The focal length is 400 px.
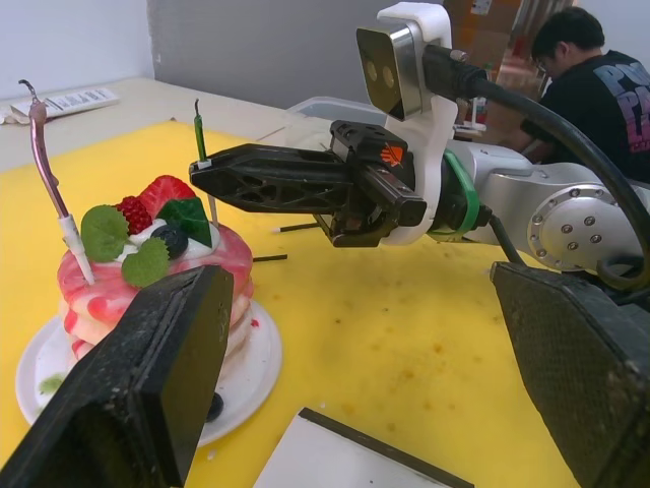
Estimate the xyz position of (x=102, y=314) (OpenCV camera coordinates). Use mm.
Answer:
(-84, 26, 148)

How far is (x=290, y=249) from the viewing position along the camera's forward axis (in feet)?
1.03

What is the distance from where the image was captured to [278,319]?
9.82 inches

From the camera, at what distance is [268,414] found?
0.20 m

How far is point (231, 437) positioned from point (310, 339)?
2.88 inches

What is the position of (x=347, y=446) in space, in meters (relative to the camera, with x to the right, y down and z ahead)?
(0.009, 0.091, 0.181)

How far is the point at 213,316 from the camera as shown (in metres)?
0.08

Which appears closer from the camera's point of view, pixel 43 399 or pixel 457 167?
pixel 43 399

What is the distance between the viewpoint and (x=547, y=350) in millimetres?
77

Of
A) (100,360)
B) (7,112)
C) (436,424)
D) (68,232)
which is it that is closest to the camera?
(100,360)

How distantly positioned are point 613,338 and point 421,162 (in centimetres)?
14.5

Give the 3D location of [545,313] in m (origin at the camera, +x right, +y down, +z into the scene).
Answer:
(0.043, 0.013, 0.079)

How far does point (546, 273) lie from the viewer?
85mm

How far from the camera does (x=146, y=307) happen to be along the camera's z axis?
71 millimetres

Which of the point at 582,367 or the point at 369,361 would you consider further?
the point at 369,361

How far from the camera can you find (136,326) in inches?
2.61

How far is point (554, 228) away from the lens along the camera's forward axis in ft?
0.77

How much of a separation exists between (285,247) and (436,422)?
0.17m

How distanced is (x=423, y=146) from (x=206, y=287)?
0.15m

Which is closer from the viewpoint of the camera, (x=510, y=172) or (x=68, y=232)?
(x=68, y=232)

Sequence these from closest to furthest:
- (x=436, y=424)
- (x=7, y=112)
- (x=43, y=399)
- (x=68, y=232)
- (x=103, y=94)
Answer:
(x=68, y=232), (x=43, y=399), (x=436, y=424), (x=7, y=112), (x=103, y=94)

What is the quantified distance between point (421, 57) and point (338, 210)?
0.08m

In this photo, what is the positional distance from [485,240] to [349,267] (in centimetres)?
10.3
